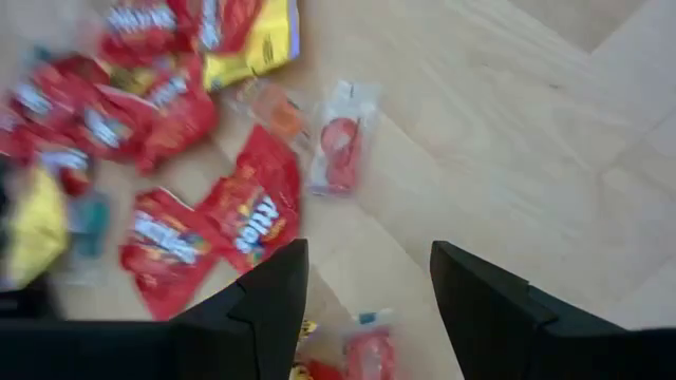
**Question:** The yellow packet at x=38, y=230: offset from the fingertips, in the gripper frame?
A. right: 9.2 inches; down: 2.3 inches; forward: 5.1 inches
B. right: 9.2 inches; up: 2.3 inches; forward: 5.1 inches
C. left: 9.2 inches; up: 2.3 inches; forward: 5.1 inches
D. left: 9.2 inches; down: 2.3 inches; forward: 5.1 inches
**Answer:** D. left: 9.2 inches; down: 2.3 inches; forward: 5.1 inches

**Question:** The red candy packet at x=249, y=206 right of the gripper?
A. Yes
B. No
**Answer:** B. No

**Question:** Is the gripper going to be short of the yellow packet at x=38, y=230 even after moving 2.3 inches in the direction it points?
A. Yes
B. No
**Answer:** A. Yes

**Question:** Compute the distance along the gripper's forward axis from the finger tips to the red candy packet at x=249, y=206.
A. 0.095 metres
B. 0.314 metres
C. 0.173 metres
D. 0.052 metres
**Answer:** A. 0.095 metres

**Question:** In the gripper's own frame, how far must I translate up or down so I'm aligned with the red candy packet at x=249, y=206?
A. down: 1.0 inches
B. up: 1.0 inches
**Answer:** A. down: 1.0 inches

